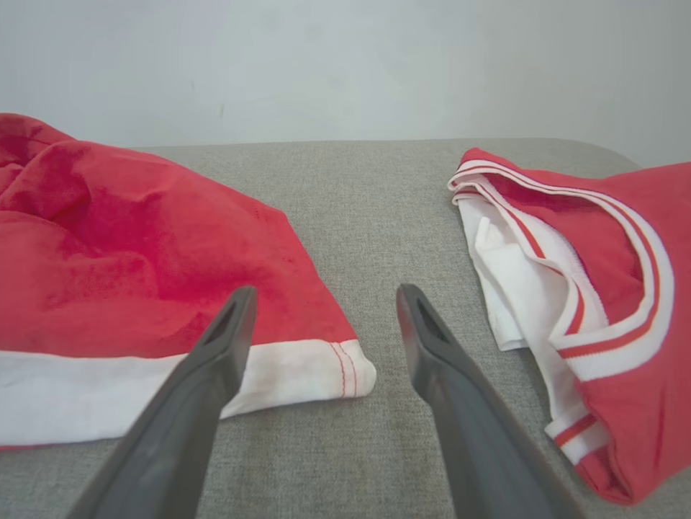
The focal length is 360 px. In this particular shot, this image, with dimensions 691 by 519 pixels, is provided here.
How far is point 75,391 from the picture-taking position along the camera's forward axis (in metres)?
0.127

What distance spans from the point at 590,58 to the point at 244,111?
1.606ft

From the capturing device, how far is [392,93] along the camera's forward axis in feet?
1.690

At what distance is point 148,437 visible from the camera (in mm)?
60

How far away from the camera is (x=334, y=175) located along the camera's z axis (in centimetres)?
29.6

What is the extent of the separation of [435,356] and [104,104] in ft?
1.998

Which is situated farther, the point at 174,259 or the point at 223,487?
the point at 174,259

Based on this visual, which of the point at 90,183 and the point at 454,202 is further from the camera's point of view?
the point at 454,202

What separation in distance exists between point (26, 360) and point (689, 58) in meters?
0.787

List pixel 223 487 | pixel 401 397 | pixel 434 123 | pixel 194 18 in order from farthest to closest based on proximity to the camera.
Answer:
pixel 434 123 > pixel 194 18 > pixel 401 397 > pixel 223 487

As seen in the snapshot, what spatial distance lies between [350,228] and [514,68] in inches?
17.03

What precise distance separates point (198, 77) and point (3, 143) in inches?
13.87

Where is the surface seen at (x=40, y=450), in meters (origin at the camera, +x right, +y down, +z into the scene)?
(-0.117, 0.073, 0.124)

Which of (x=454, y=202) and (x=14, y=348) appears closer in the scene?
(x=14, y=348)

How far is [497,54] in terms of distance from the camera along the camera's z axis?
1.617 ft

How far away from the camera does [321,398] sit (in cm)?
13.4

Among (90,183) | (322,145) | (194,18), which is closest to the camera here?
(90,183)

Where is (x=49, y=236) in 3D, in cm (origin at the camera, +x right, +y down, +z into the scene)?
(-13.5, -1.1, 15.6)

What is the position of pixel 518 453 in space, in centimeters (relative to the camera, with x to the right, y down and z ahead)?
(3.0, 3.4, 5.9)

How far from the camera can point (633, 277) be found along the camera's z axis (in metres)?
0.153

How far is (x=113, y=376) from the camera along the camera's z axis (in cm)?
13.0

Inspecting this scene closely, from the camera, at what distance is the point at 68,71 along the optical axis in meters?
0.479

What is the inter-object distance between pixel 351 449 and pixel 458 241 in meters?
0.142
